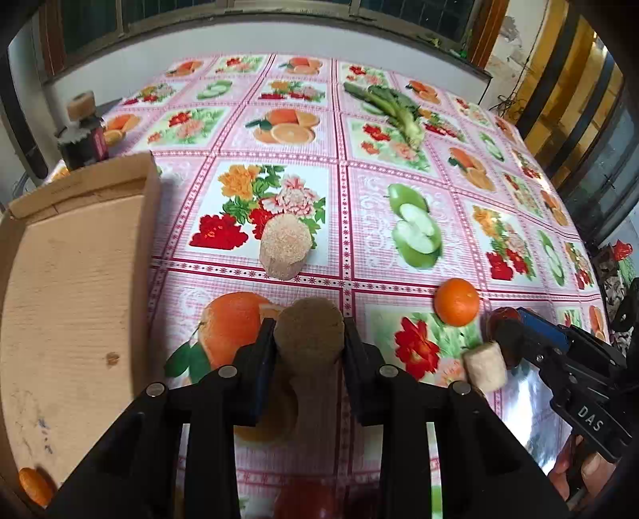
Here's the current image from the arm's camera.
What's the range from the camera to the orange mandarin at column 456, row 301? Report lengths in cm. 13.5 centimeters
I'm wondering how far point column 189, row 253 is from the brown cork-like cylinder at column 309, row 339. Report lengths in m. 0.106 meters
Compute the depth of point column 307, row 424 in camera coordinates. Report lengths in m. 0.111 meters
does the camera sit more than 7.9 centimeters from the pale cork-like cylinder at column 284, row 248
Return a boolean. true
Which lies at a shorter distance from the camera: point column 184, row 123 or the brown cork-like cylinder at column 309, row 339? the brown cork-like cylinder at column 309, row 339
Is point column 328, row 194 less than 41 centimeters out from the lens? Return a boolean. true
